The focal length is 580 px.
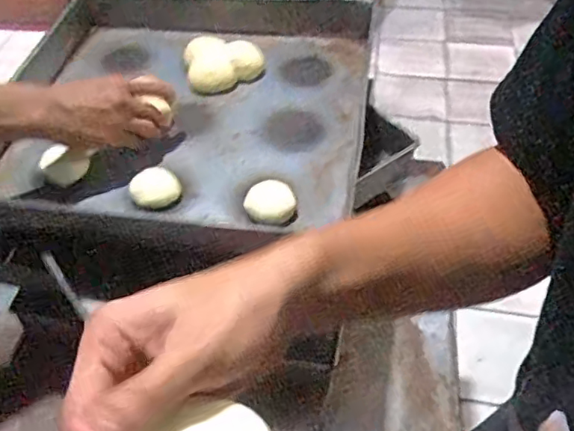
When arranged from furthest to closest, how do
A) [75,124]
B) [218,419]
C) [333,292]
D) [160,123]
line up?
[160,123]
[75,124]
[333,292]
[218,419]

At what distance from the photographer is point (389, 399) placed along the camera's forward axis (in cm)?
75.2

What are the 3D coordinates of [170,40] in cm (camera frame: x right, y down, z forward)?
(-17.7, -26.5, 87.7)

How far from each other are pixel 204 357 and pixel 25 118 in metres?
0.463

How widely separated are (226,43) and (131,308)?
0.633 m

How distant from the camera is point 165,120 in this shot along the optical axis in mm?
714

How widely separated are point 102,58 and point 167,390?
0.771 meters

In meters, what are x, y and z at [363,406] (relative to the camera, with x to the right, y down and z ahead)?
(0.098, 0.247, 0.741)

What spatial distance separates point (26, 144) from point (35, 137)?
30 millimetres

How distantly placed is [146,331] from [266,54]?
63.1cm

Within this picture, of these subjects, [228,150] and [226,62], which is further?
[226,62]

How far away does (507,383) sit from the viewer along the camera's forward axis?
4.862ft

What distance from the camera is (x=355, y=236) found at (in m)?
0.344

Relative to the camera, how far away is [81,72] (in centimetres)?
85.7

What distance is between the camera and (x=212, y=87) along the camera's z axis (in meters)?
0.787

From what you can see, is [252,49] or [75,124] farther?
[252,49]

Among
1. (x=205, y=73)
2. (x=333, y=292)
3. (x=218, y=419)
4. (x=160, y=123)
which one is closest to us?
(x=218, y=419)

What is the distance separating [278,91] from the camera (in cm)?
79.7

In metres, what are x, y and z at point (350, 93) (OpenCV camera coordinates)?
(0.082, -0.162, 0.788)

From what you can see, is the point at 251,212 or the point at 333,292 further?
the point at 251,212

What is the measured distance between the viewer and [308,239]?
0.330 metres

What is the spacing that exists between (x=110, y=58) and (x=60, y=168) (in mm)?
277

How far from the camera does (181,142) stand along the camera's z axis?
0.725 meters
